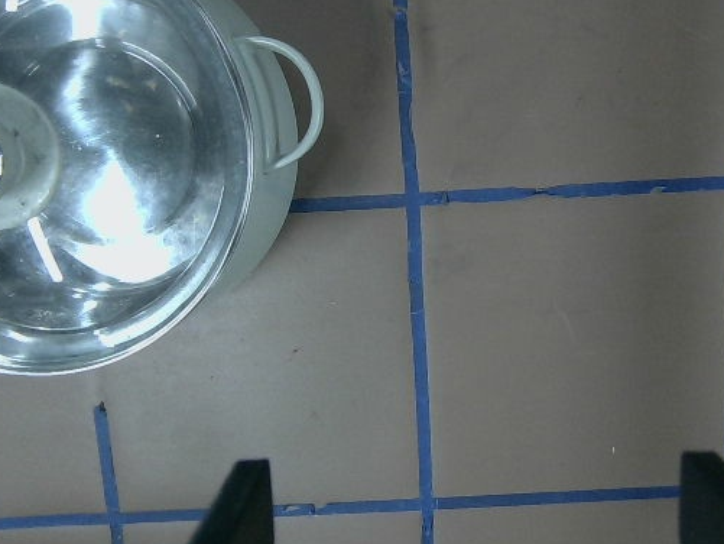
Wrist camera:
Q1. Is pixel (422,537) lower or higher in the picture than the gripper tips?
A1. Lower

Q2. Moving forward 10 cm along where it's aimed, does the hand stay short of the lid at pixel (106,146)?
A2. Yep

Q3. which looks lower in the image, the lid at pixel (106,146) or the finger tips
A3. The finger tips

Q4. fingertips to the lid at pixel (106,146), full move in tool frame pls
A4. Left: 21.6 cm / up: 7.9 cm / forward: 28.2 cm

